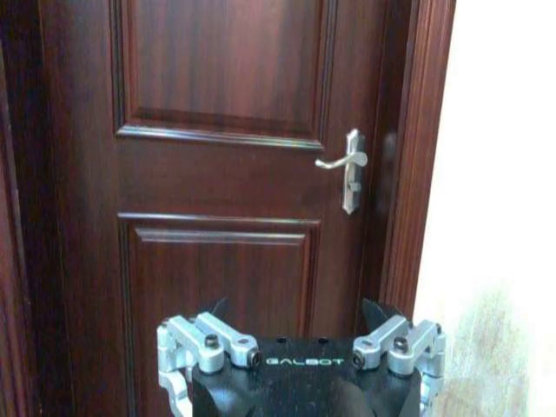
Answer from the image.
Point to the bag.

I don't see the bag anywhere in the frame.

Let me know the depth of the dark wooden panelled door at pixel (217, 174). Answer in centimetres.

64.5 centimeters from the camera.

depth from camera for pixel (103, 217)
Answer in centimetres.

Depth: 62.5 centimeters.

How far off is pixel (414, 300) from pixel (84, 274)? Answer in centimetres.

Around 74.3 centimeters.

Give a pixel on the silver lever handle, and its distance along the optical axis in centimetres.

(347, 164), 66.7 centimeters

